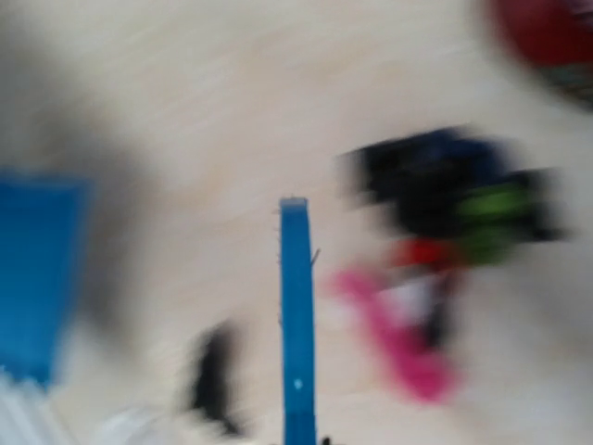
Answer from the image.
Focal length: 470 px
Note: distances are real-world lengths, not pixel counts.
The straight-line distance between the point at (520, 273) and the point at (345, 397) is 128 mm.
Measured point to point, the point at (258, 300) and the point at (26, 184) are 162 mm apart.
In the depth comparison of the point at (258, 300) and the point at (14, 144), the closer one is the point at (258, 300).
The distance of the point at (147, 285) from the point at (456, 313) is about 202 mm.
Seen from the camera, the point at (456, 313) lies at a depth of 268 mm.
Depth comparison of the point at (26, 184) and the point at (147, 285): the farther is the point at (147, 285).
From where the picture was taken, the point at (345, 397) is about 270 mm away.
